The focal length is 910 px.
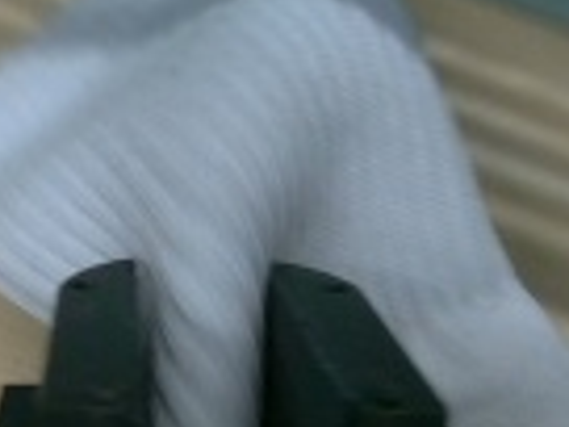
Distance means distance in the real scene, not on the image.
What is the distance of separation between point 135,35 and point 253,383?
0.216 ft

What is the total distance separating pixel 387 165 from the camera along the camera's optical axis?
12.7 cm

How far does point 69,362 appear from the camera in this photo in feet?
0.261

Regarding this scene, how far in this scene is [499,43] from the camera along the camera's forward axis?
166 mm

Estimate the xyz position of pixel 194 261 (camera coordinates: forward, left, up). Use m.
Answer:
(0.098, 0.010, -0.005)

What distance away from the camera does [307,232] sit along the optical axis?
121 mm

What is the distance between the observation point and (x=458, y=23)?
0.166 m

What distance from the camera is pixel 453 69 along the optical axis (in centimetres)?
16.5

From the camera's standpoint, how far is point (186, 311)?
96mm

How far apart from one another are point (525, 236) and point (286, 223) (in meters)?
0.063

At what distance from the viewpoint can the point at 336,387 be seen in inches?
3.10

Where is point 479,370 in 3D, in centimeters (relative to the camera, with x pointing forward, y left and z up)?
(12.7, -2.5, -2.1)

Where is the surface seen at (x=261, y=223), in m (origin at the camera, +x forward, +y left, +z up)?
(0.105, 0.003, -0.001)

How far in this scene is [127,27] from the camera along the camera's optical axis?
144mm

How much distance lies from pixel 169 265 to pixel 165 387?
1.3 centimetres
